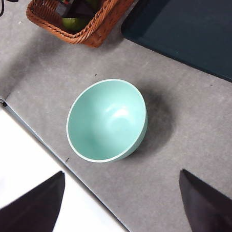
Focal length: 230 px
The forward distance from the fingertips along the approach axis to the bowl at (x=107, y=120) is 23.8 cm.
To line the gripper up with the bowl at (x=107, y=120), it needs to move 2.2 cm to the left.
